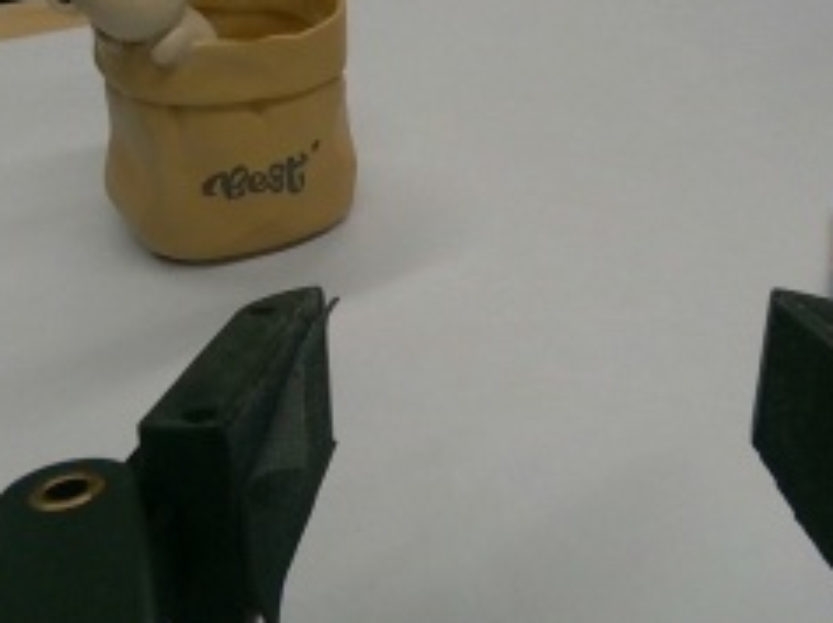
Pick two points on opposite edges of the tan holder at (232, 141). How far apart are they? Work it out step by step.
Real span ~ 7.1 cm
Edges: (110, 117), (344, 101)
Span in pixels = sqrt((344 - 110)**2 + (117 - 101)**2) = 235 px
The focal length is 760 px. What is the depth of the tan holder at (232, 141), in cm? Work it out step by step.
Distance from the camera = focal length * real span / span in pixels = 760 * 7.1 / 235 = 23.0 cm
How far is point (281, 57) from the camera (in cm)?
22.1
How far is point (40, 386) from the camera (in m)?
0.209
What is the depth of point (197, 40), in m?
0.211
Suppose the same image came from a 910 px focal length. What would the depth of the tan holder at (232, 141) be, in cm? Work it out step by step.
Distance from the camera = focal length * real span / span in pixels = 910 * 7.1 / 235 = 27.5 cm
